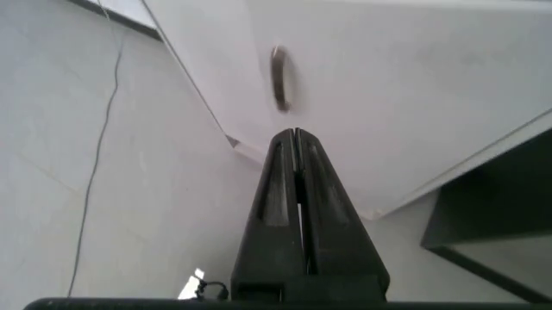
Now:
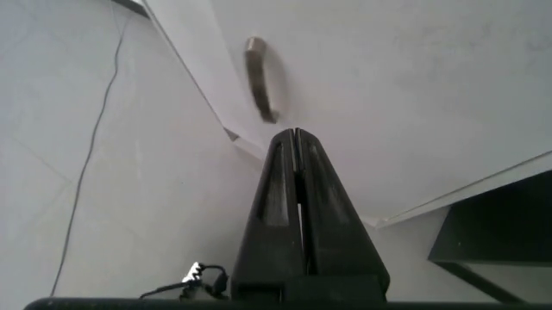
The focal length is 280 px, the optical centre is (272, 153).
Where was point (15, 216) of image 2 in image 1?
[26, 229]
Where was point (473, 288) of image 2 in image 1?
[462, 271]
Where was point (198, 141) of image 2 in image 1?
[200, 148]
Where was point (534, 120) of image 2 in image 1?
[481, 117]
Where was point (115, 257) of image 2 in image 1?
[126, 262]
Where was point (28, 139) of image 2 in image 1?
[34, 154]
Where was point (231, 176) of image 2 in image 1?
[233, 179]
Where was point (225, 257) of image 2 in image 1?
[232, 256]
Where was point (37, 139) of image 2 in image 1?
[43, 154]
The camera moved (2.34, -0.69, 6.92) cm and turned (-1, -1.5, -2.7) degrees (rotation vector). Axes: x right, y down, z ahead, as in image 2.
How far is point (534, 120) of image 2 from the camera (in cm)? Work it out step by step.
Match in image 1: (481, 117)
Lens distortion: small
Corrected for the turn = (481, 117) rotated by (1, 1.5, 2.7) degrees = (495, 122)
Shift in x = 495 − 534 = -39 px
Pixels from centre = 495 − 272 = 223 px
Depth = (focal length × move right − pixels from centre × move ahead) / shift = (280 × 2.34 − 223 × 6.92) / (-39) = (655.2 − 1543.16) / (-39) = -887.96 / (-39) = 22.8 cm
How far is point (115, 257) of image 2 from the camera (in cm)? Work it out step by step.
Match in image 1: (126, 262)
Lens distortion: small
Corrected for the turn = (126, 262) rotated by (1, 1.5, 2.7) degrees = (131, 248)
Shift in x = 131 − 115 = 16 px
Pixels from centre = 131 − 272 = -141 px
Depth = (focal length × move right − pixels from centre × move ahead) / shift = (280 × 2.34 − (-141) × 6.92) / 16 = (655.2 − (-975.72)) / 16 = 1630.92 / 16 = 101.9 cm
